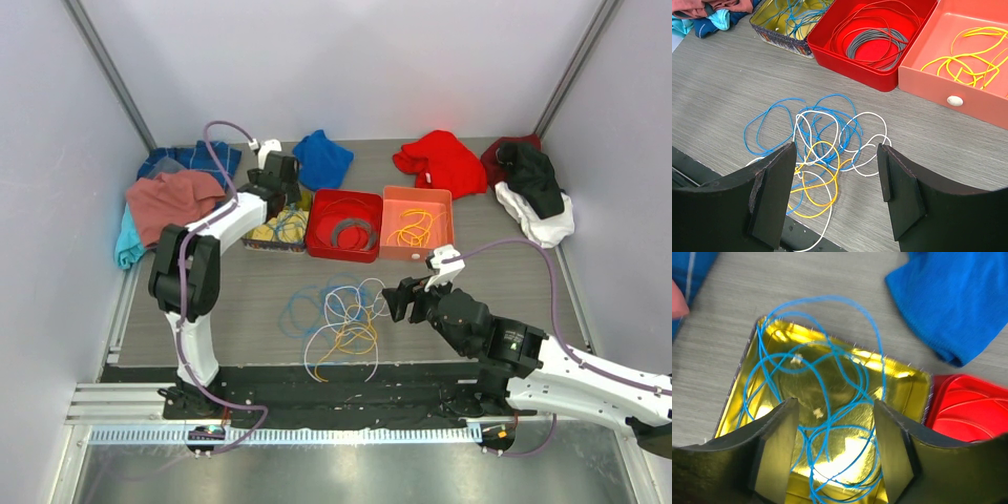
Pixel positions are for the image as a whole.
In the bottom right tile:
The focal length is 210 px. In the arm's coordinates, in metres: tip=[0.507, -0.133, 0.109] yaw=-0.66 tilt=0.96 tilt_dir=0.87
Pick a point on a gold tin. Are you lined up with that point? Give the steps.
Gold tin: pixel (903, 375)
Spot straight below the gripper: (832, 401)
Offset right in the image ≈ 0.079 m
Offset up in the image ≈ 0.029 m
Image right, in the arm's axes = (cos(yaw), sin(yaw)) = (cos(-0.66), sin(-0.66)) = (0.790, -0.613)
Image up, in the arm's axes = (-sin(yaw), cos(yaw)) = (0.613, 0.790)
Move = offset right * image right + offset up * image up = 0.079 * (0.790, -0.613) + 0.029 * (0.613, 0.790) = (0.080, -0.026) m
Goal = tip + move = (0.507, -0.133) + (0.080, -0.026) = (0.587, -0.159) m
Length of the move = sqrt(0.080^2 + (-0.026)^2) = 0.084 m
Lined up (within 0.02 m)? 0.084 >= 0.02, so no
